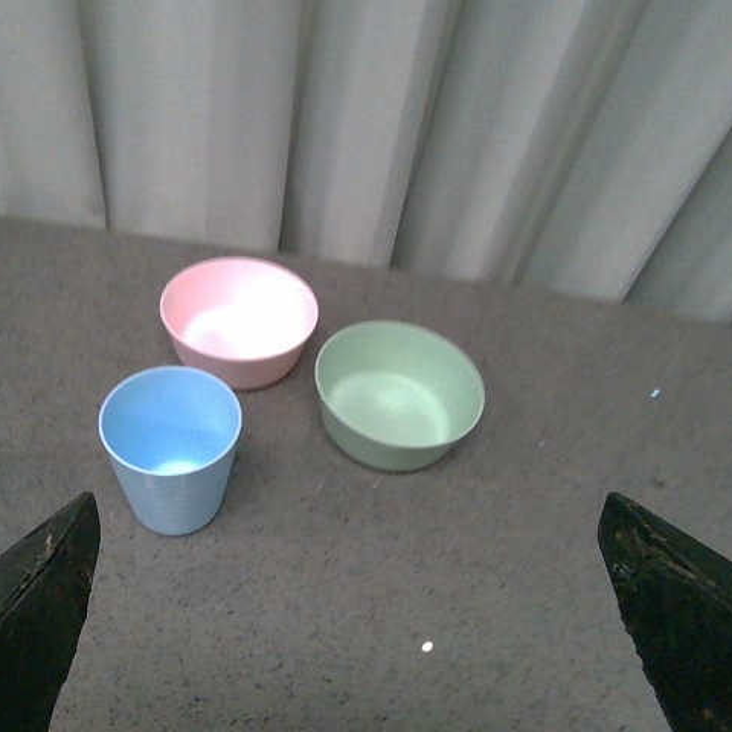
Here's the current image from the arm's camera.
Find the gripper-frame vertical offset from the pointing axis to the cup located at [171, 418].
14.3 cm down

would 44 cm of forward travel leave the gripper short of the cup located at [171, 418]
nope

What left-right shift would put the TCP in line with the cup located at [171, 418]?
8.1 cm to the left

